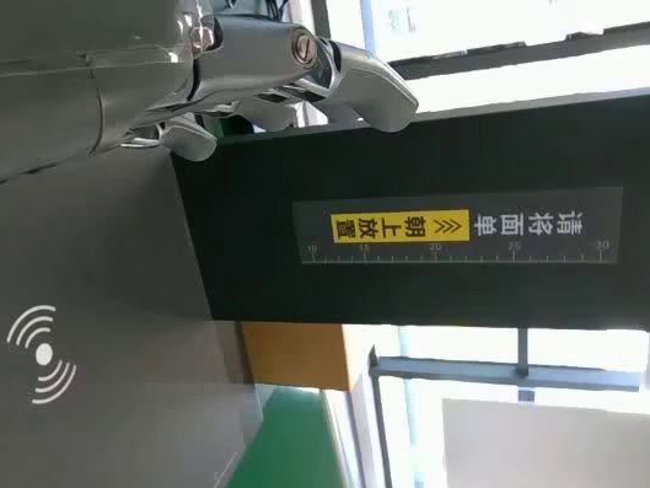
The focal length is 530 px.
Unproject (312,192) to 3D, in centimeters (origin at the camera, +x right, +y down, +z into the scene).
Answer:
(-0.9, -3.6, 37.5)

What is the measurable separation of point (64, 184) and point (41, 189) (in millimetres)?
18

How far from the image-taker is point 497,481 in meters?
3.147

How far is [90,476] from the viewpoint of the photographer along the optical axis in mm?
298

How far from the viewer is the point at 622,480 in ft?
9.682

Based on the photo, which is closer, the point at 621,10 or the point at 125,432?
the point at 125,432

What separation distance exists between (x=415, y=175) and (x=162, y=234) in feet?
0.604

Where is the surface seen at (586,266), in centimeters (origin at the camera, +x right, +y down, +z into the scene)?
(16.1, 1.4, 34.5)

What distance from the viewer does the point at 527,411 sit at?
3.041 metres

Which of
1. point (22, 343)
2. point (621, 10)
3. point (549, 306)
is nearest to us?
point (22, 343)

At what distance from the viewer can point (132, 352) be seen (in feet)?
1.127

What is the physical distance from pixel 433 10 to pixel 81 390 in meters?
2.947

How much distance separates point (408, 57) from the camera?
294.3cm

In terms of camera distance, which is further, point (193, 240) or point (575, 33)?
point (575, 33)

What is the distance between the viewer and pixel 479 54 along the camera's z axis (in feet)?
9.310

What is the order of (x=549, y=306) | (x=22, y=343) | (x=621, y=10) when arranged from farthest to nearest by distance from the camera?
1. (x=621, y=10)
2. (x=549, y=306)
3. (x=22, y=343)

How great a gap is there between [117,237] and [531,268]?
0.268 m

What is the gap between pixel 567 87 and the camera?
9.079ft

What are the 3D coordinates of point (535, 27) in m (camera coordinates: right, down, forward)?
(1.016, -1.053, 2.724)

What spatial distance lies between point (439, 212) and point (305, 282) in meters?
0.111

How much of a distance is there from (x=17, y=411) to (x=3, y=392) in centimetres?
1.4

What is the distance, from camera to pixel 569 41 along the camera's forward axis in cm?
270.3

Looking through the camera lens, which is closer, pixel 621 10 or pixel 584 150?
pixel 584 150
